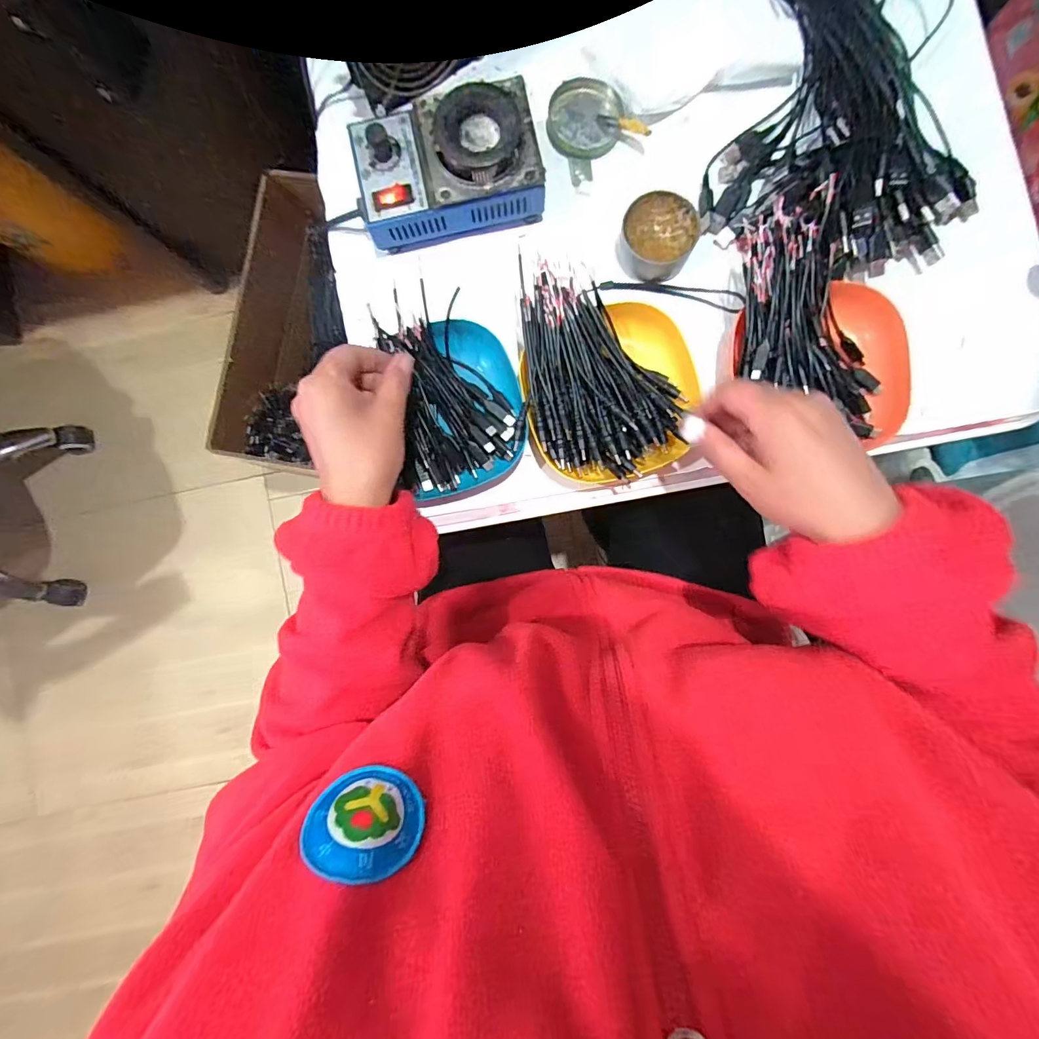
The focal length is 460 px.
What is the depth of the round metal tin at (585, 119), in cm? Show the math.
Endpoints: (585, 77), (585, 161)
Physical size ≈ 7.5 cm
Size in pixels = 161 - 77 = 84 px
Distance from the camera = focal length × physical size / size in pixels = 460 × 7.5 / 84 = 41.1 cm
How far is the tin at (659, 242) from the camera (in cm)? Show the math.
Endpoints: (657, 190), (657, 283)
Physical size ≈ 7.9 cm
Size in pixels = 283 - 190 = 93 px
Distance from the camera = focal length × physical size / size in pixels = 460 × 7.9 / 93 = 39.1 cm
